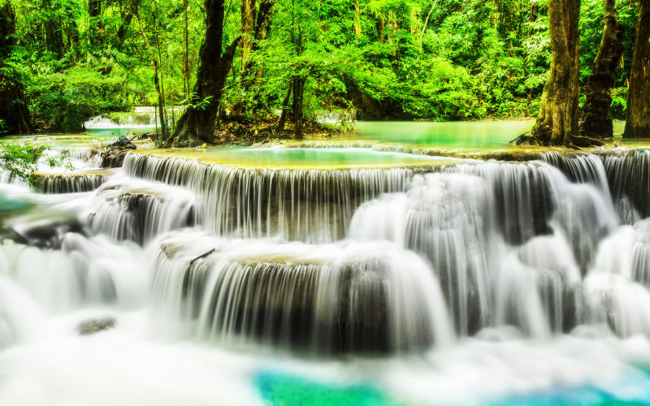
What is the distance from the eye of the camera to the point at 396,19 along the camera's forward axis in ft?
71.4

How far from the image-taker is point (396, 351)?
16.4 ft

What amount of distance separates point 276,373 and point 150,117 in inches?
642

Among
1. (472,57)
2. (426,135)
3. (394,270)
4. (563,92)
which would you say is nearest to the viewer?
(394,270)

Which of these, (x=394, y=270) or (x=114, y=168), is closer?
(x=394, y=270)

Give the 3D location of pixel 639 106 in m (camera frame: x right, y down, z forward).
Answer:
(6.79, -2.08, 9.50)

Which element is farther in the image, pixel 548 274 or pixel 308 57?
pixel 308 57

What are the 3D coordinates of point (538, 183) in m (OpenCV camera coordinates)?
(3.10, -0.29, 6.38)

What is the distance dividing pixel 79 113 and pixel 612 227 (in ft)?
51.2

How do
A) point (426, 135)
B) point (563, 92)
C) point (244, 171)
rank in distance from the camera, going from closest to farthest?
point (244, 171)
point (563, 92)
point (426, 135)

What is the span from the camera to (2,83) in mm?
12234

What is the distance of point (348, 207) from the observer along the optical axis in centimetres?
613

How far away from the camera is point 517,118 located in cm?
2114

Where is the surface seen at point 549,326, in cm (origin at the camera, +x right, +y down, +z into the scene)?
(283, 156, 554)

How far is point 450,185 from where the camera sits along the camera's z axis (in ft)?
20.1

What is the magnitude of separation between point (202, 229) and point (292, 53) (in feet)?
18.0

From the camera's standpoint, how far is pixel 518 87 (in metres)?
21.4

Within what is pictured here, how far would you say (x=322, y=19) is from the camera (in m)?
13.2

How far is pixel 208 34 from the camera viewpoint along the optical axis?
33.3 ft

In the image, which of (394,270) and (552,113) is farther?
(552,113)

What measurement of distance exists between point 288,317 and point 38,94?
47.6 ft

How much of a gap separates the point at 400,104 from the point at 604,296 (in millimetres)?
12813

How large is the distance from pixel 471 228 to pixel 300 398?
126 inches
